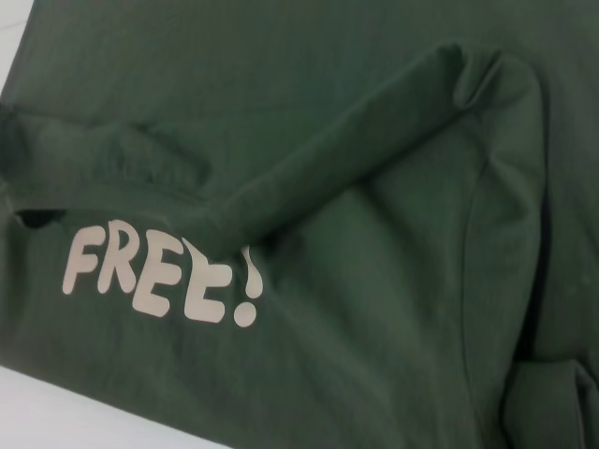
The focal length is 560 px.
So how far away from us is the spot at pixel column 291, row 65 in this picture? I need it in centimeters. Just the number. 34
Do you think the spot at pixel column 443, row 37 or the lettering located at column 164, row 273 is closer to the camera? spot at pixel column 443, row 37
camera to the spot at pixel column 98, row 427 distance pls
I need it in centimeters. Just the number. 34
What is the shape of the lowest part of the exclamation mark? The lowest part of the exclamation mark is a round dot.
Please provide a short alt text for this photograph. A rumpled dark green fabric item bears the word "FREE!" in pale, rounded letters.
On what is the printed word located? On the green fabric.
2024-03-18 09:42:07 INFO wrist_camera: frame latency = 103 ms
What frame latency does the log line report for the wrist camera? The log line reports a frame latency of 103 ms.
